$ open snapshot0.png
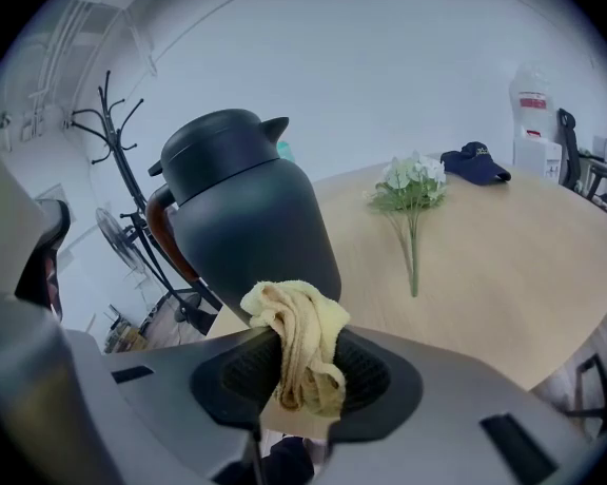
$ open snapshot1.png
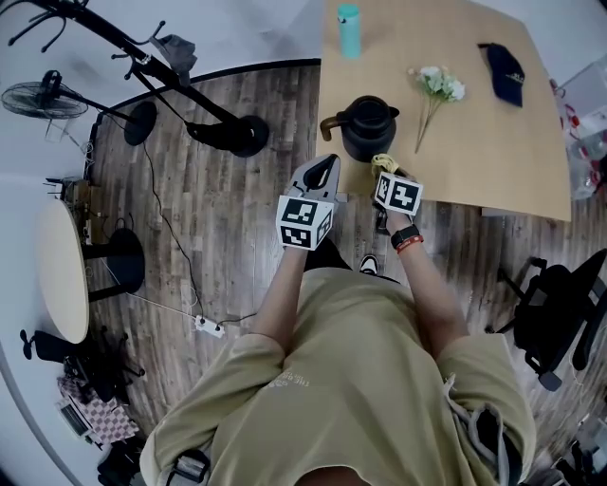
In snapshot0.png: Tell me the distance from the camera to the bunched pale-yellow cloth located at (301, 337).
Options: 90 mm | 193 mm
90 mm
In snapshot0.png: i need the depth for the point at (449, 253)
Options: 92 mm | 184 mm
184 mm
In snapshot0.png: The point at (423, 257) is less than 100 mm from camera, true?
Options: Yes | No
No
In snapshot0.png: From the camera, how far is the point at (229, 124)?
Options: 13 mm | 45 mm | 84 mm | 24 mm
84 mm
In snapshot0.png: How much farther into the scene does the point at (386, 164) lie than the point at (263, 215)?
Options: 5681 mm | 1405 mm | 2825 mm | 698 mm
698 mm
